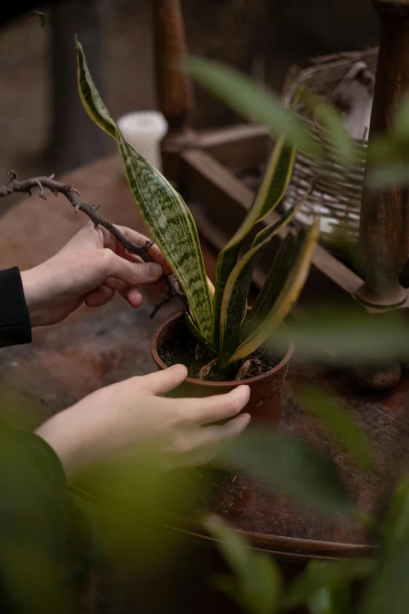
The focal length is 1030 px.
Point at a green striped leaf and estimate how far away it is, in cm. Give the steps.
Pixel: (157, 210)
Edge pixels: (77, 45), (211, 339)
Span in the image = sqrt((211 - 77)^2 + (339 - 45)^2) = 323 px
Physical span ≈ 27.2 cm
Distance from the camera = focal length * physical span / span in the image = 1030 * 27.2 / 323 = 86.7 cm
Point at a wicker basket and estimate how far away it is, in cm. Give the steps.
Pixel: (331, 174)
Edge pixels: (327, 238), (341, 53)
Span in the image = sqrt((341 - 327)^2 + (238 - 53)^2) = 186 px
Physical span ≈ 20.9 cm
Distance from the camera = focal length * physical span / span in the image = 1030 * 20.9 / 186 = 115.7 cm
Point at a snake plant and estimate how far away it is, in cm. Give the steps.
Pixel: (232, 267)
Edge pixels: (77, 43), (279, 325)
Span in the image = sqrt((279 - 77)^2 + (325 - 43)^2) = 347 px
Physical span ≈ 28.5 cm
Distance from the camera = focal length * physical span / span in the image = 1030 * 28.5 / 347 = 84.6 cm
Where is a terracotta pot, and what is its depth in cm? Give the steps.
Pixel: (258, 383)
Edge pixels: (150, 346), (280, 402)
Span in the image = sqrt((280 - 150)^2 + (402 - 346)^2) = 142 px
Physical span ≈ 11.9 cm
Distance from the camera = focal length * physical span / span in the image = 1030 * 11.9 / 142 = 86.3 cm
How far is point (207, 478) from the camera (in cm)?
89.0
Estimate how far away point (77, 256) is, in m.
0.954
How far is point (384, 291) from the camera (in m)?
0.955
